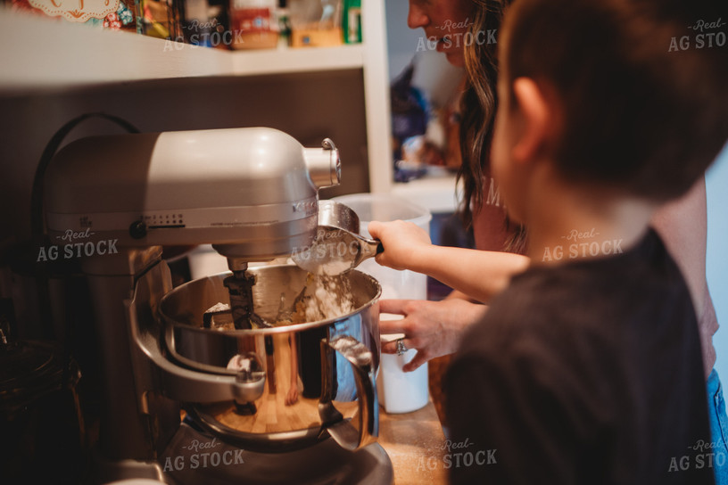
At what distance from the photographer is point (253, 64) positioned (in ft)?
3.80

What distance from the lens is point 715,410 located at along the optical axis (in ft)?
2.96

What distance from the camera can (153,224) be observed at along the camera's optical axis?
2.01ft

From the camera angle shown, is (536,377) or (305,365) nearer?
(536,377)

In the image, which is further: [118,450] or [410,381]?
[410,381]

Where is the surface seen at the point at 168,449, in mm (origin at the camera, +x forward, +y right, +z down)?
(715, -242, 257)

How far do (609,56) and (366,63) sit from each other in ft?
2.53

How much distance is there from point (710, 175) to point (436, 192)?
0.57 metres

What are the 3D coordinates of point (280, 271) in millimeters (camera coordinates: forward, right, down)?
(838, -121, 42)

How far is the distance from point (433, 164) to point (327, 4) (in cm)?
53

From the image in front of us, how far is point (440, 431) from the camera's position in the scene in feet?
2.98

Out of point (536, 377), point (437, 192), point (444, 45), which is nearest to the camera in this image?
point (536, 377)

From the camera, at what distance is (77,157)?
2.04 feet

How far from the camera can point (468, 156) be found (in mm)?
1100

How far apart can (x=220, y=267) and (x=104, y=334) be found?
51cm

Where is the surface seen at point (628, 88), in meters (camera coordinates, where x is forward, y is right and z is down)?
(0.43, 0.20, -0.11)

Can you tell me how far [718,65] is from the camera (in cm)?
43

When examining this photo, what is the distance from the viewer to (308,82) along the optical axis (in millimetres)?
1552

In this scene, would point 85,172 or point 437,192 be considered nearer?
point 85,172

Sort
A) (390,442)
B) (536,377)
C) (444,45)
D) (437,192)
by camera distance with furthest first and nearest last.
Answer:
1. (437,192)
2. (444,45)
3. (390,442)
4. (536,377)

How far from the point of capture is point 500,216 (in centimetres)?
112

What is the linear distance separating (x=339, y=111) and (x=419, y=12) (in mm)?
548

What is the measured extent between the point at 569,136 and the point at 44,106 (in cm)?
85
